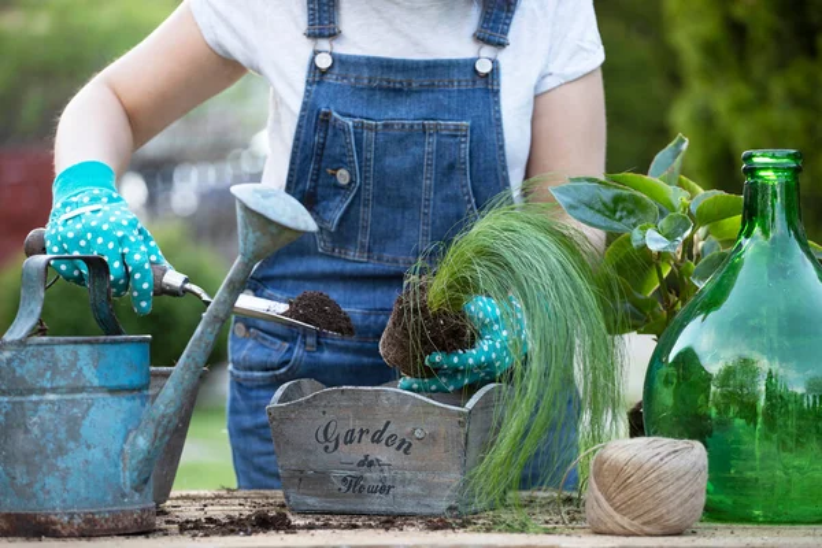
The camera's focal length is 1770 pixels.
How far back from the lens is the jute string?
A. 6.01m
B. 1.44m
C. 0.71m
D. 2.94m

B

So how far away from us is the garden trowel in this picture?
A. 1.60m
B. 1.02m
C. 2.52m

A

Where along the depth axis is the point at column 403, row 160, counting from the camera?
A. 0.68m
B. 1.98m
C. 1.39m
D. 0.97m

B

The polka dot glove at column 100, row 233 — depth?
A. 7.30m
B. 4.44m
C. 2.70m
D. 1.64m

D

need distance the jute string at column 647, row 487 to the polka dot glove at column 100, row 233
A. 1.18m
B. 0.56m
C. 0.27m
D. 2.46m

B

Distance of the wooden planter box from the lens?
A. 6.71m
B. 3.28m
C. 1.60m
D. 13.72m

C

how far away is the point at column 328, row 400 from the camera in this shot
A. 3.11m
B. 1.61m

B

